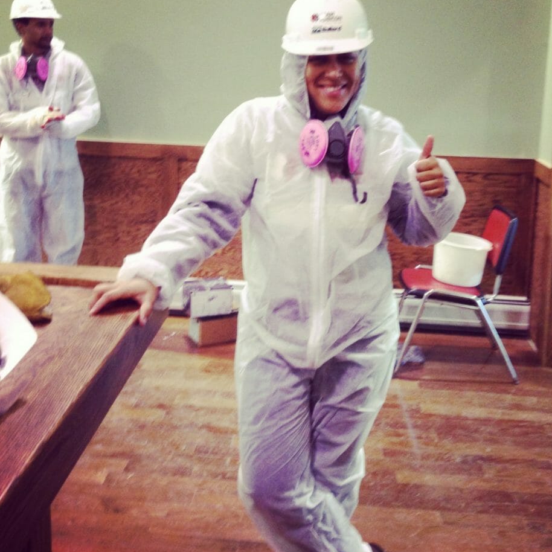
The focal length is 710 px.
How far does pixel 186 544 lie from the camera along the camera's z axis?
2100mm

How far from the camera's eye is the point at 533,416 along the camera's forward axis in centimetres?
297

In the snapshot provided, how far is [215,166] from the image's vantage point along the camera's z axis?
156 centimetres

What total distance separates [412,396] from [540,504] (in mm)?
868

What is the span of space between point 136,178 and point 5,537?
3503 millimetres

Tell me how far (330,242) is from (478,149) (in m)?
2.62

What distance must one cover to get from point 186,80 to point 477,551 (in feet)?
9.32

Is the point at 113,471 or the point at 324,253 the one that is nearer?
the point at 324,253

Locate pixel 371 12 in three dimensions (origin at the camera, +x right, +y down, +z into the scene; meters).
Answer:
(0.51, -1.40, 3.73)

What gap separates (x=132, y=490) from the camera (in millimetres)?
2361

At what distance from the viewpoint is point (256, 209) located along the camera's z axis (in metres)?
1.57

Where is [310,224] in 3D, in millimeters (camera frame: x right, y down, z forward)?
(73, -109, 1488)

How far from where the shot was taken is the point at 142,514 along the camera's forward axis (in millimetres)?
2236

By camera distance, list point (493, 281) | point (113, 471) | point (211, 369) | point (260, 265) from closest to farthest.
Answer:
point (260, 265), point (113, 471), point (211, 369), point (493, 281)

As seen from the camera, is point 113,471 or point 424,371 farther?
point 424,371

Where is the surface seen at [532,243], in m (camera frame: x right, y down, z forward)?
(1.41, -0.18, 3.87)

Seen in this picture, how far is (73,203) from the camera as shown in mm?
3801

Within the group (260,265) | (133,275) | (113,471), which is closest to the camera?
(133,275)

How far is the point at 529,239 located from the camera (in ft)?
12.7

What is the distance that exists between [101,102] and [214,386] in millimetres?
1828

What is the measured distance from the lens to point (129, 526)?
2174mm

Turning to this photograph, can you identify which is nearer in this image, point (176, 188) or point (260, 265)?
point (260, 265)

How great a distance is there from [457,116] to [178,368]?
200 centimetres
